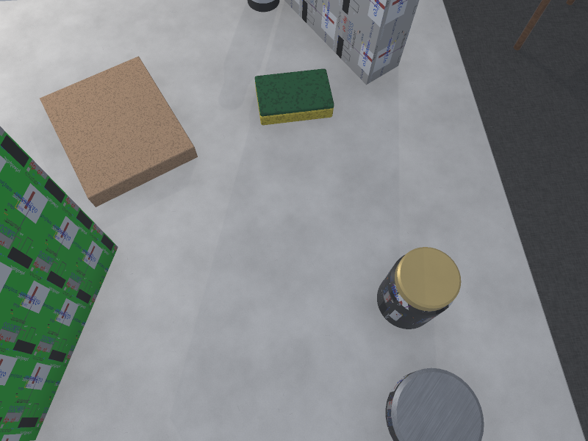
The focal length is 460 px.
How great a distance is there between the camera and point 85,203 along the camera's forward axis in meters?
0.533

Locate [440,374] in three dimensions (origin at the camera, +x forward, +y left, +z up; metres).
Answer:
(0.430, -0.138, -0.145)

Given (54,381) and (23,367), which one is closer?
(23,367)

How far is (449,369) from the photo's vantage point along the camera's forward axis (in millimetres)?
466

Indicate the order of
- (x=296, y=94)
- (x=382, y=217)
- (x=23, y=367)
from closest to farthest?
(x=23, y=367) → (x=382, y=217) → (x=296, y=94)

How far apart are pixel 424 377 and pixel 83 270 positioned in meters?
0.345

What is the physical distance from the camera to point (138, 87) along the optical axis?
1.876 ft

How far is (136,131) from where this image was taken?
0.546 meters

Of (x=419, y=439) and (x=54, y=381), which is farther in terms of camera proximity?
(x=54, y=381)

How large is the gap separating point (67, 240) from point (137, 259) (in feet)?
0.343

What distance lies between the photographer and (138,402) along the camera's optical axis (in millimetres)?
449

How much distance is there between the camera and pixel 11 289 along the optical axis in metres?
0.349

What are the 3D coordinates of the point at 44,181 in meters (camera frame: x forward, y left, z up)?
(0.359, 0.196, 0.030)

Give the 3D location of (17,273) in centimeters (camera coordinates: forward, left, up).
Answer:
(35.2, 21.3, -4.1)

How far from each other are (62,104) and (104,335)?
0.289 m

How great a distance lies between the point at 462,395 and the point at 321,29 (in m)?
0.485

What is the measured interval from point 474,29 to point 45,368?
200.6 cm

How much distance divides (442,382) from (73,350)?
1.204 feet

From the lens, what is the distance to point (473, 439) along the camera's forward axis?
409 mm

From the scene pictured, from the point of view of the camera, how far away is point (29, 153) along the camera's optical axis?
0.559 m

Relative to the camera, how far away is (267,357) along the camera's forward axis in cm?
46.8

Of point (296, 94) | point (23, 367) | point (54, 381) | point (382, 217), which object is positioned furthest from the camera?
point (296, 94)
